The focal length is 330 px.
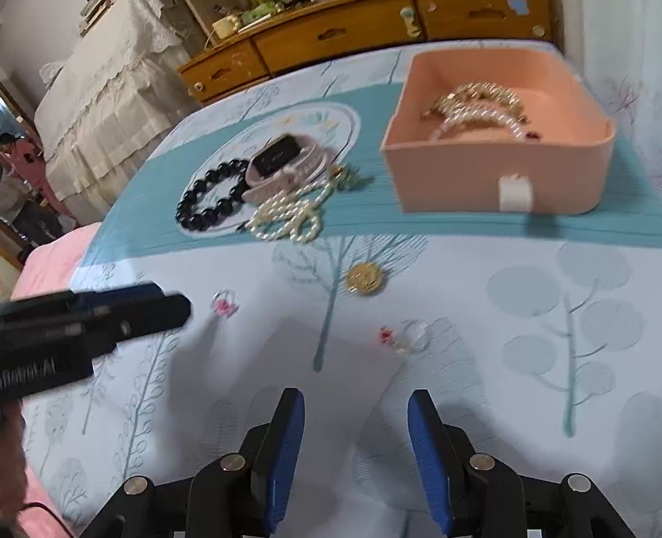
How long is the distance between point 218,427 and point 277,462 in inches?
4.03

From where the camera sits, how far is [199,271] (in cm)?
24.3

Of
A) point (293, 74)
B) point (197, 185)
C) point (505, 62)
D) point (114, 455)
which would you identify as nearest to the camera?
point (114, 455)

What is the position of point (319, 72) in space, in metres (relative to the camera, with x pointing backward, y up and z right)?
(-0.433, 0.294, -0.021)

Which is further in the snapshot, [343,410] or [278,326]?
[278,326]

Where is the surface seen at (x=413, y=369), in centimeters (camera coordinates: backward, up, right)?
(-13.8, -4.4, 3.6)

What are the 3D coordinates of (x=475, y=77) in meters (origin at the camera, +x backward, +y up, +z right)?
(-0.251, 0.184, 0.127)

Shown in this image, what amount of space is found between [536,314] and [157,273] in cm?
28.8

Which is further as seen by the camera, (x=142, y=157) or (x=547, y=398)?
(x=142, y=157)

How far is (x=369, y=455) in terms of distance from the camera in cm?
12.3

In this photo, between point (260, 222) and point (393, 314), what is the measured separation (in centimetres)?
12.7

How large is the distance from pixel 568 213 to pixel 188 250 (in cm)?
28.1

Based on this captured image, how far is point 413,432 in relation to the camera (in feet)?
0.323

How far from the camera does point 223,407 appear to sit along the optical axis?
16.4 centimetres

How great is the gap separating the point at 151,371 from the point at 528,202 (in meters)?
0.253

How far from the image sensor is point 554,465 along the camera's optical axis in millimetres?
90

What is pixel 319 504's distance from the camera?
0.116 metres

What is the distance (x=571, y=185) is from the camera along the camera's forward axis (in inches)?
5.40

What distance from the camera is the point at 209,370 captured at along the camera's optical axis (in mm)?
183

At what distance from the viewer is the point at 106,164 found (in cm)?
133.1

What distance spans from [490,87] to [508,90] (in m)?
0.016

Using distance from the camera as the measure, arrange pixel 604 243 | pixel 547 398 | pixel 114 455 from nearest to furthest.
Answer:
1. pixel 547 398
2. pixel 604 243
3. pixel 114 455

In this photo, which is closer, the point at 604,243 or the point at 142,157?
the point at 604,243
